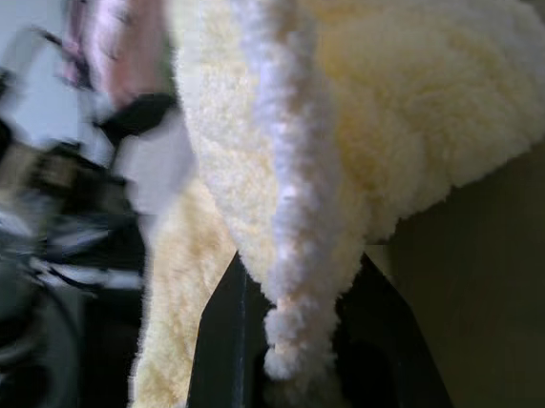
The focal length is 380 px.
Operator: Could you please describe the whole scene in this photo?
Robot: A fluffy, pale yellow cloth with a whitish edge hangs close to the camera, with the dark gripper fingers at the bottom of the view. Behind it on the left is a blurry, cluttered background with dark items and something pink near the top. The right side is mostly a plain, dim brownish surface.
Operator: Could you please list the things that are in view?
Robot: In view are a fluffy pale yellow cloth, dark gripper fingers, a blurry pink item, various blurry dark items and a plain brownish surface.
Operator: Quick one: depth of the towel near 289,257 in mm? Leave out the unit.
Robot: 58
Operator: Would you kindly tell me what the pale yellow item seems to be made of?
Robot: It seems to be made of a soft, fluffy fabric.
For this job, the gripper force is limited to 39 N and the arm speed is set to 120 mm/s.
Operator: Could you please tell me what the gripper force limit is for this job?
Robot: The gripper force is limited to 39 N.
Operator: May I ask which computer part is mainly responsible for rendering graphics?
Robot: The graphics processing unit (GPU).
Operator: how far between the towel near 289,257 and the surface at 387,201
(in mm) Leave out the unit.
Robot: 23
